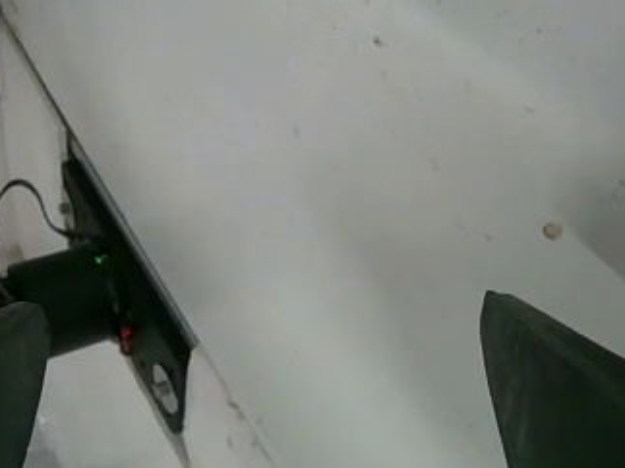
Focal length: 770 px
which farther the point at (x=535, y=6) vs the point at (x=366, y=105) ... The point at (x=366, y=105)
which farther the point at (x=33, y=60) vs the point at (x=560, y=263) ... The point at (x=33, y=60)
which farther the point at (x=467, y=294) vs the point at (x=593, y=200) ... The point at (x=467, y=294)
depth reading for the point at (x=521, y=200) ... 17.1 cm
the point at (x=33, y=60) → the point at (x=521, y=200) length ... 47.6 cm
